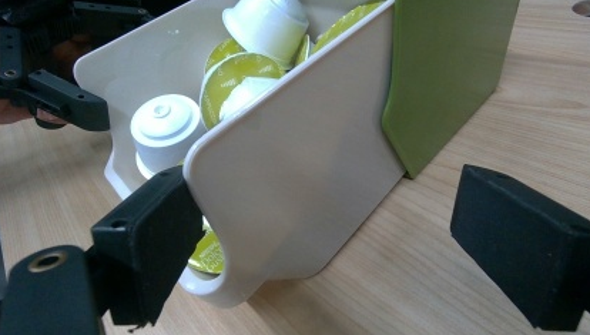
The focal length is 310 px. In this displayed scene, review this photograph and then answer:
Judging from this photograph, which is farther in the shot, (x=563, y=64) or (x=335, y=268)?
(x=563, y=64)

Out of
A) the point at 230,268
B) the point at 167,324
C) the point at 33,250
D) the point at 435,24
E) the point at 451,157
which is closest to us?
the point at 230,268

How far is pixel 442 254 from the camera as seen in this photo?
160 mm

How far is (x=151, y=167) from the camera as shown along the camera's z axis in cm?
18.2

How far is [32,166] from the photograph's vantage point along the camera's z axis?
0.332 metres

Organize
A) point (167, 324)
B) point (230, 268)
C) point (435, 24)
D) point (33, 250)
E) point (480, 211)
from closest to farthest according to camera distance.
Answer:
point (480, 211)
point (230, 268)
point (435, 24)
point (167, 324)
point (33, 250)

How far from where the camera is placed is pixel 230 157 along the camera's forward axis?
8.7 cm

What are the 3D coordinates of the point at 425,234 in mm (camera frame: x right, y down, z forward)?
(72, 37, 171)

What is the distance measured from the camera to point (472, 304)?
14.1 centimetres

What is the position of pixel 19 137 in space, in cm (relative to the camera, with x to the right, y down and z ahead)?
(-35.1, -3.8, 39.3)

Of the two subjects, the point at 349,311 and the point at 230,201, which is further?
the point at 349,311

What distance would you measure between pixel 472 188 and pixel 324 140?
5.2 cm

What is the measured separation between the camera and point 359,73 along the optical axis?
125 millimetres

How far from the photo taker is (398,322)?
142 millimetres

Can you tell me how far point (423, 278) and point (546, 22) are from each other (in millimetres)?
302

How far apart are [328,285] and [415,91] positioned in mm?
109

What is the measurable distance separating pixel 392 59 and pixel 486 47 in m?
0.103

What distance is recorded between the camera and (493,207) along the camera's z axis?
0.251 feet

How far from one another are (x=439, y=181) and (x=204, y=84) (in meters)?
0.154

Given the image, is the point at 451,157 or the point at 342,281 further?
the point at 451,157

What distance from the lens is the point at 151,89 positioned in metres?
0.192

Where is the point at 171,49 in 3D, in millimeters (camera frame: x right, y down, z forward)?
(-76, -73, 191)

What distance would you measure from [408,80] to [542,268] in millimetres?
103
